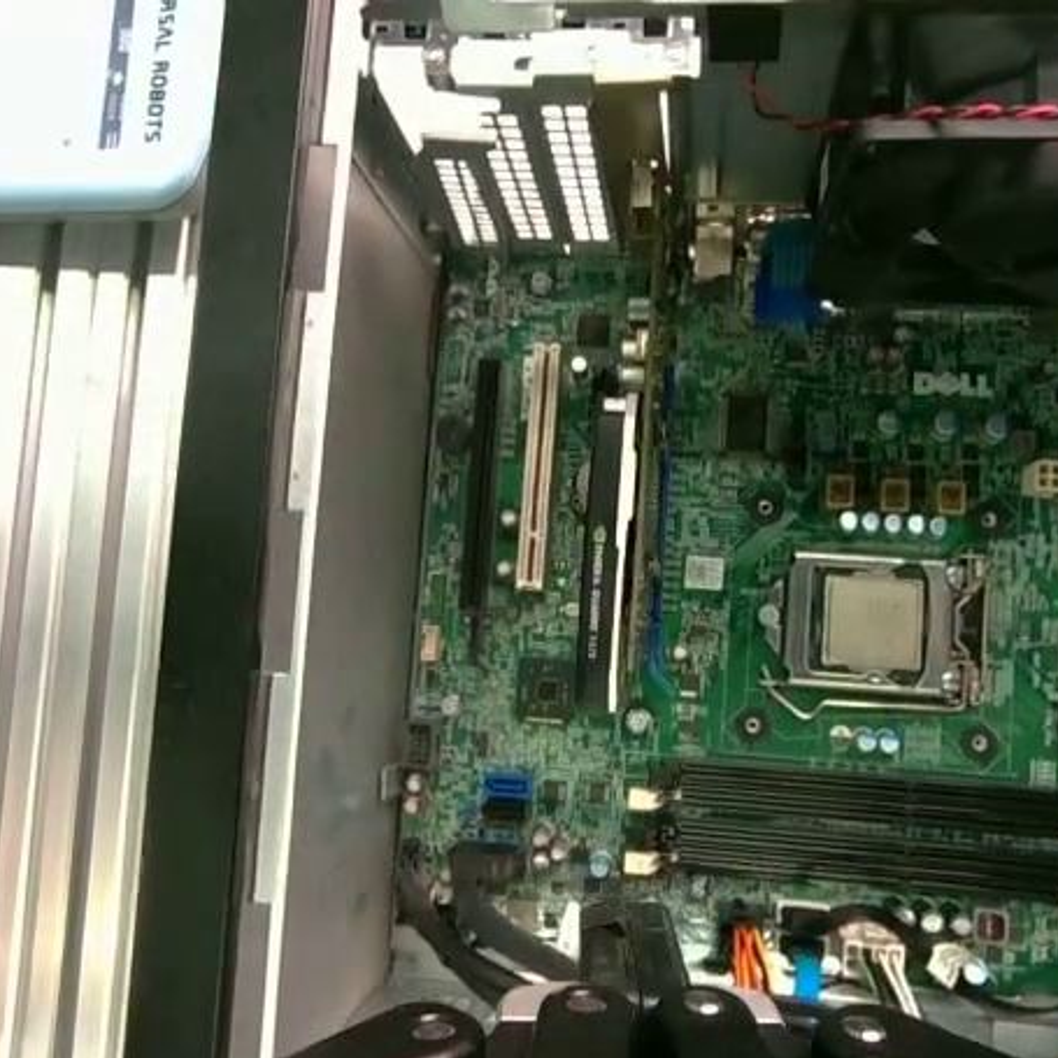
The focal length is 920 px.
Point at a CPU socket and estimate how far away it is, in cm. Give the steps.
Pixel: (887, 628)
Edges: (774, 624), (981, 633)
Apparent size = sqrt((981 - 774)^2 + (633 - 624)^2) = 207 px
Actual size ≈ 6.9 cm
Depth = focal length * actual size / apparent size = 920 * 6.9 / 207 = 30.7 cm
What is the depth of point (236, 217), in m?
0.182
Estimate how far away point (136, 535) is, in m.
0.367
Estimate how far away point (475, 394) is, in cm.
33.4
